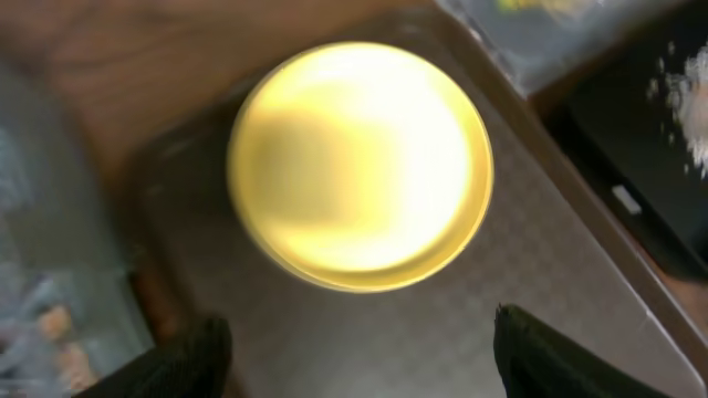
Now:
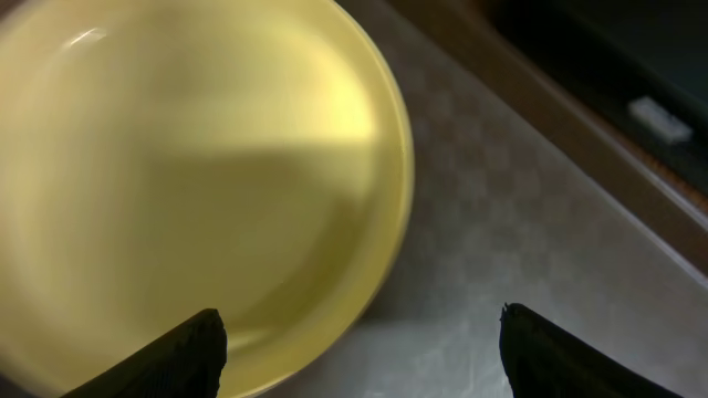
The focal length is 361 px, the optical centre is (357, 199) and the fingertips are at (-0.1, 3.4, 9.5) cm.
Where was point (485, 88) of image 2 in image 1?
[532, 158]
